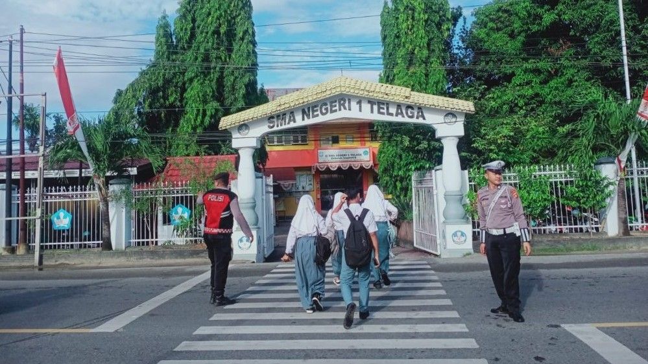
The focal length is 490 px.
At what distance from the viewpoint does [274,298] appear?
7516mm

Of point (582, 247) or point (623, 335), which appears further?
point (582, 247)

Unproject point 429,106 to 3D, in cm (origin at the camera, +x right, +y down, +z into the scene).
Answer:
(261, -188, 1212)

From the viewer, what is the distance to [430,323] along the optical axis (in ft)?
18.8

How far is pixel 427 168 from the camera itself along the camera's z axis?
15.8 m

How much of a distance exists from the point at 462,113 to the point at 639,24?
33.3ft

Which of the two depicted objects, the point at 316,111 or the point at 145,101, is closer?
the point at 316,111

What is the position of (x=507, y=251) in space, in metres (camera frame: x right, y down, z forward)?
(2.20, 0.83, 5.83)

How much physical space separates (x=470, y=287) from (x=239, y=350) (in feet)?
14.6

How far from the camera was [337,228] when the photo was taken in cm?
652

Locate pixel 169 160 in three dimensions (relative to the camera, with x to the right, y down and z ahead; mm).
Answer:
(-5226, -714, 16484)

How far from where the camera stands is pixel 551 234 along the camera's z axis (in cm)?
1259

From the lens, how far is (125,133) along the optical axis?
13.5 metres

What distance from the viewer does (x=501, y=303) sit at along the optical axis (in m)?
6.61

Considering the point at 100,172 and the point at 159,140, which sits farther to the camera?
the point at 159,140

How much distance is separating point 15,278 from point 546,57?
59.1ft

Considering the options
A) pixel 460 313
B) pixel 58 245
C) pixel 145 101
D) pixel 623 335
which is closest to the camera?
pixel 623 335

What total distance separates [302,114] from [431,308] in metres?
7.25

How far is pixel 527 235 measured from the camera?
577cm

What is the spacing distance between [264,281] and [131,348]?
169 inches

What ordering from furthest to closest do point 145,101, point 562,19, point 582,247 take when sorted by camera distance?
1. point 145,101
2. point 562,19
3. point 582,247

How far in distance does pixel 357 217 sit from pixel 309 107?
23.0ft

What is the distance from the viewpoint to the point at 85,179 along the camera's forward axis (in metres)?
18.8
